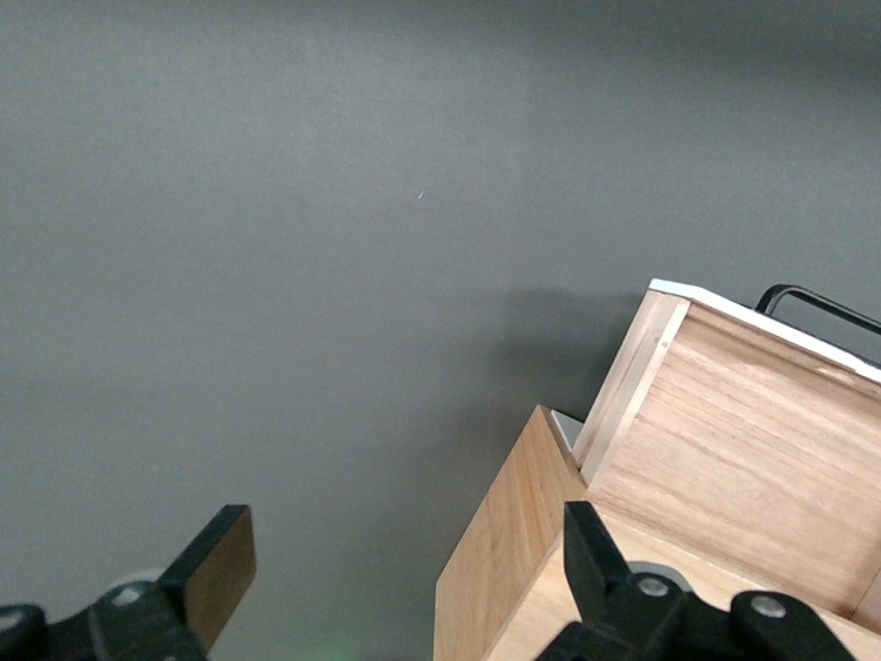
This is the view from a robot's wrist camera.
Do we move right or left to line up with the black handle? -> Right.
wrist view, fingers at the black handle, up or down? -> Up.
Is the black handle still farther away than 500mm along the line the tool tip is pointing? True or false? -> False.
